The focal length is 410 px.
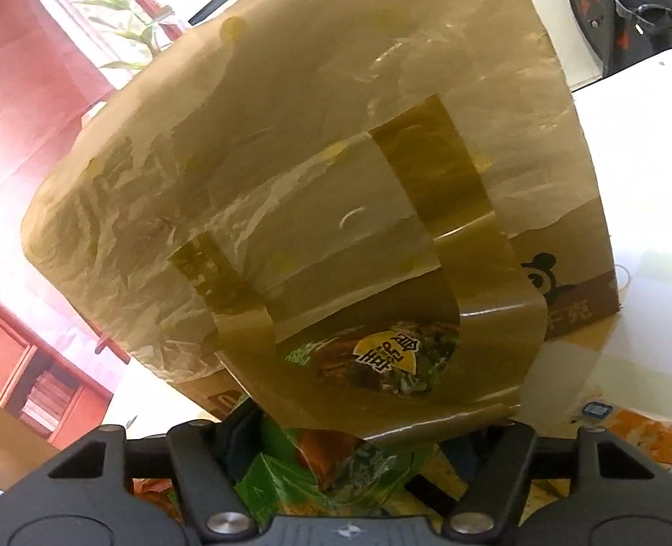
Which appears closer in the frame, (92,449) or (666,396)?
(92,449)

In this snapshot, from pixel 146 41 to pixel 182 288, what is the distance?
1301 mm

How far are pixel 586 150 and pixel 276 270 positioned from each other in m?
0.144

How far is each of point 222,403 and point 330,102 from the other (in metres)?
0.222

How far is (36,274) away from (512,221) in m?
1.071

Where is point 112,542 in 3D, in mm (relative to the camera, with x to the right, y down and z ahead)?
(-33, 38, 43)

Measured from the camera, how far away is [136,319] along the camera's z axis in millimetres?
221

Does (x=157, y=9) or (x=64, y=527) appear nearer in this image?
(x=64, y=527)

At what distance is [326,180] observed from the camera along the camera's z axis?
15.6 centimetres

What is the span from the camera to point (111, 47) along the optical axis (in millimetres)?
1008

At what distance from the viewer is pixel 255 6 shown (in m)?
0.114

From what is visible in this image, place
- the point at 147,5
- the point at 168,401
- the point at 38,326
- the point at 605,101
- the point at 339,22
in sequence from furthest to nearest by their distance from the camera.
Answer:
1. the point at 147,5
2. the point at 38,326
3. the point at 168,401
4. the point at 605,101
5. the point at 339,22

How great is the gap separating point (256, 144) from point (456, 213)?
0.082 metres

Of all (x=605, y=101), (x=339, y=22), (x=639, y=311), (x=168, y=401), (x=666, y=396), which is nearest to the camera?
(x=339, y=22)

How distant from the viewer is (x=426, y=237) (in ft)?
0.552

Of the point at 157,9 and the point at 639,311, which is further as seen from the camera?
the point at 157,9

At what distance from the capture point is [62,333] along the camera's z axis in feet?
2.872

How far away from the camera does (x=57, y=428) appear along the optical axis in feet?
2.691

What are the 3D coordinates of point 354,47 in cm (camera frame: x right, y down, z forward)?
(0.6, -7.5, 12.3)

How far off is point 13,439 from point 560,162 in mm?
1242

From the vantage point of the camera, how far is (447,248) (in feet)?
0.544

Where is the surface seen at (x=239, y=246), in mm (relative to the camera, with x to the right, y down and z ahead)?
(-42, -12, 179)

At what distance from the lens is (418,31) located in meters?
0.118
